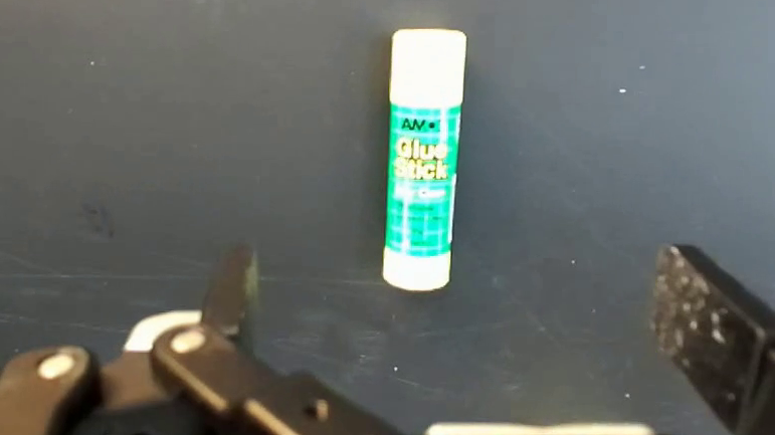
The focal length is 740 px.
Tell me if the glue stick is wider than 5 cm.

No.

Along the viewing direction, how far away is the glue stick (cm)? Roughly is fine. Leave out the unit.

31

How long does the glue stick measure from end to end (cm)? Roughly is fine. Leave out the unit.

12

